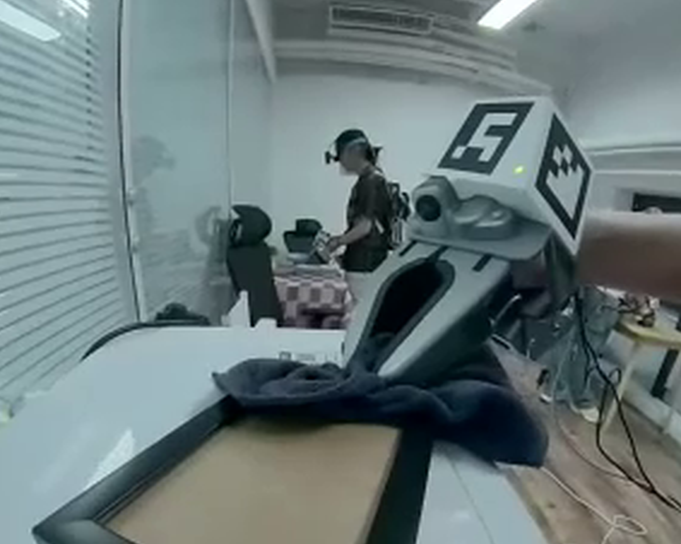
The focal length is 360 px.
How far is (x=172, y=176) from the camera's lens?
982mm

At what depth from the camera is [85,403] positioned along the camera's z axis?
0.609 ft

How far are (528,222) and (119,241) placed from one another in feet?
2.34

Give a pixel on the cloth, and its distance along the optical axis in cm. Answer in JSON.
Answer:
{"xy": [359, 398], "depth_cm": 17.2}

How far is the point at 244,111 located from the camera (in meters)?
2.03

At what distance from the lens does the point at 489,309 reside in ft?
0.64

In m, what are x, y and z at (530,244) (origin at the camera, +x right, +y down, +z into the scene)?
(0.097, -0.018, 0.187)

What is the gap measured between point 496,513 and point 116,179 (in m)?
0.79

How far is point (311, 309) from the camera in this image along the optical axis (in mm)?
1976

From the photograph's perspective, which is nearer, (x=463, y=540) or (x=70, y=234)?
(x=463, y=540)

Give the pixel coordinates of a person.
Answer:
[359,205]

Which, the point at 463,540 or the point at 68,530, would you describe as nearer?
the point at 68,530

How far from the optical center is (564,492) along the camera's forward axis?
1.44 meters

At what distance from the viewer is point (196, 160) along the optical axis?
1204mm

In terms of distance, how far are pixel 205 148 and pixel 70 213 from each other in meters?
0.88

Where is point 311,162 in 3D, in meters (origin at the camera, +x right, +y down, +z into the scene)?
(-0.239, -0.970, 3.331)

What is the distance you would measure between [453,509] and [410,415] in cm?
5.3

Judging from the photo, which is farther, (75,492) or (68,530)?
(75,492)

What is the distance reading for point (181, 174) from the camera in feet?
3.49
